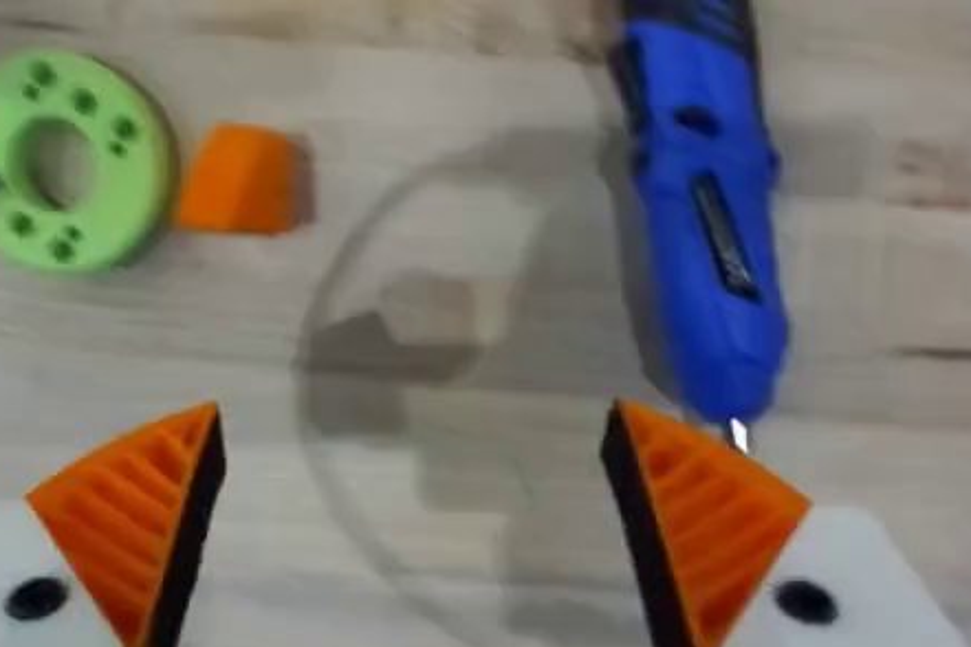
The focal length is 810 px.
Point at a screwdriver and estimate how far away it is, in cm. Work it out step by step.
Pixel: (683, 58)
Edges: (649, 233), (768, 212)
Size in the image = sqrt((768 - 649)^2 + (233 - 212)^2) = 121 px
True size: about 4.3 cm
Depth = focal length * true size / size in the image = 810 * 4.3 / 121 = 28.8 cm
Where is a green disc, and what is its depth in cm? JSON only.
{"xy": [51, 86], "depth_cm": 32.9}
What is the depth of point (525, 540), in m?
0.37
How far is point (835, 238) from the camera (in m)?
0.34
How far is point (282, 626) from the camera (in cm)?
38.4
